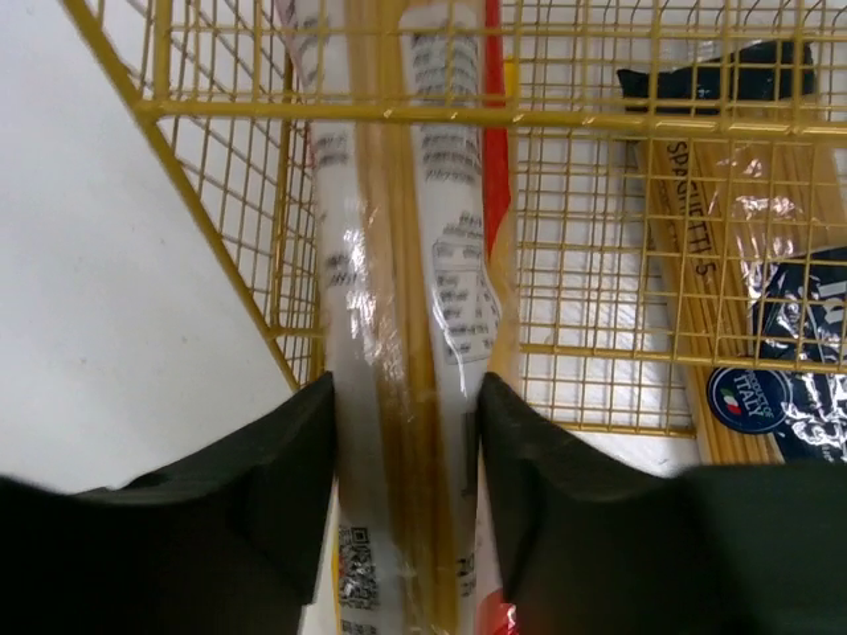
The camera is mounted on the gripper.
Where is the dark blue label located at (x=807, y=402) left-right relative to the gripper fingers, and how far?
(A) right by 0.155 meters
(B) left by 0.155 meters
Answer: (A)
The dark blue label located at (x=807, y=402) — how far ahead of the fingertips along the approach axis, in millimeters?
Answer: 20 millimeters
